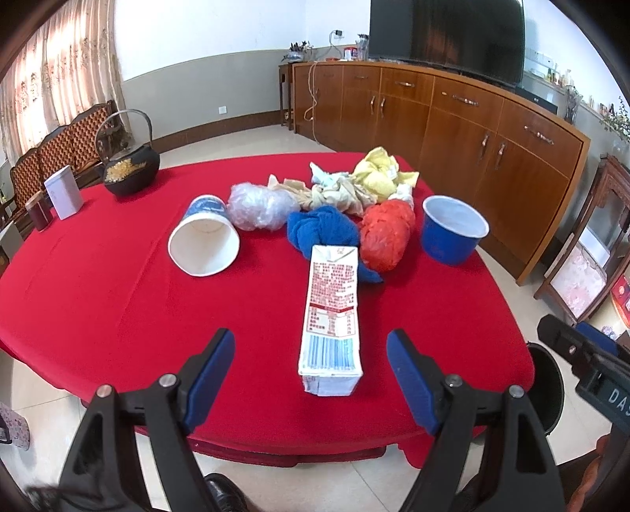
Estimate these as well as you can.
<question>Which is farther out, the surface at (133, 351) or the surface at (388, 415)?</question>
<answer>Of the surface at (133, 351) and the surface at (388, 415), the more distant from the viewpoint is the surface at (133, 351).</answer>
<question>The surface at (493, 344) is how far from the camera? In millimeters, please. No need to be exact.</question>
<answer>The scene depth at the surface at (493, 344) is 171 mm.</answer>
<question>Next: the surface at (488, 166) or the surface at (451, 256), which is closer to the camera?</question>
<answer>In this photo, of the surface at (488, 166) and the surface at (451, 256), the one closer to the camera is the surface at (451, 256).</answer>
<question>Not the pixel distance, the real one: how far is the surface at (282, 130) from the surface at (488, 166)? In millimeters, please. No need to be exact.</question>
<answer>The surface at (488, 166) lies at a distance from the surface at (282, 130) of about 2093 mm.</answer>
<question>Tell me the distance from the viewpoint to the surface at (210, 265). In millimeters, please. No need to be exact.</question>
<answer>The distance from the camera to the surface at (210, 265) is 240 mm.</answer>
